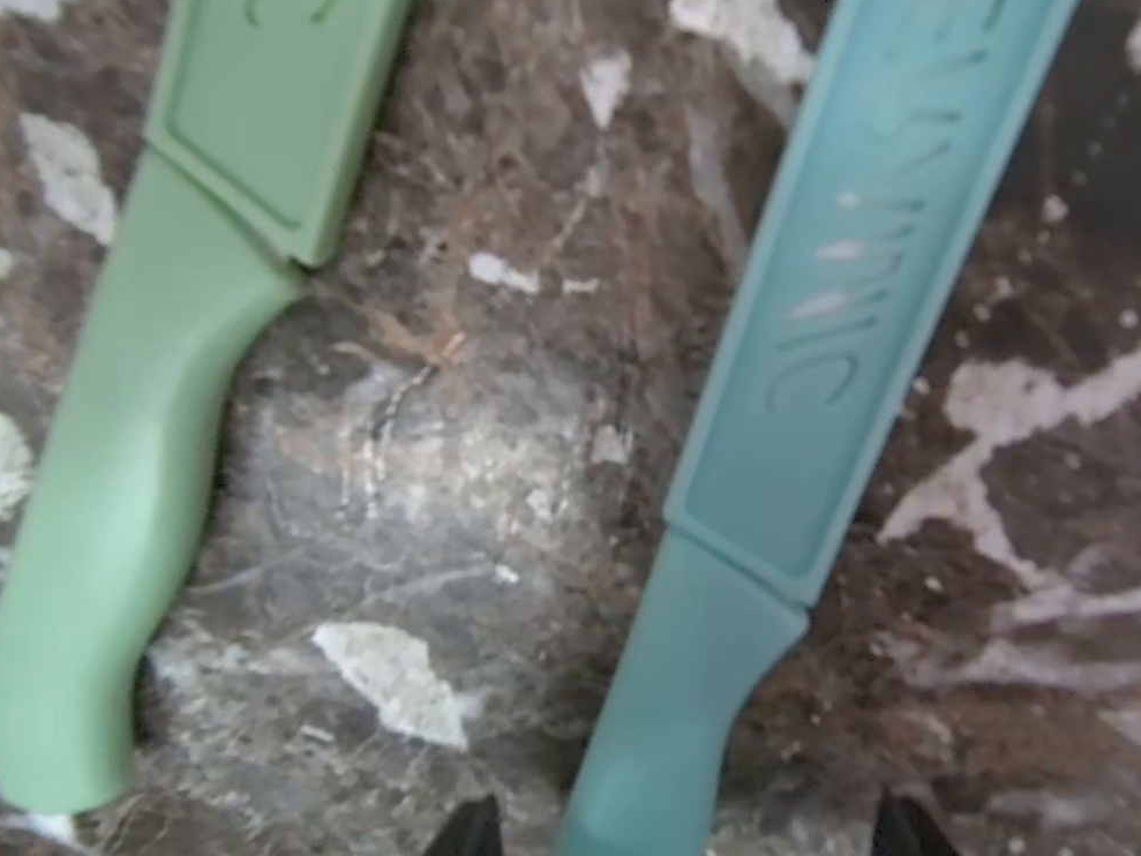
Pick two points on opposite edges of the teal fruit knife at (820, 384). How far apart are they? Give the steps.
Real size ≈ 1.9 cm
Endpoints: (721, 343), (894, 415)
Apparent size = √((894 − 721)² + (415 − 343)²) = 187 px
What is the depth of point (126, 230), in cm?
8.1
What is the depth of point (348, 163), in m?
0.080
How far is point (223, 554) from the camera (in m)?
0.102
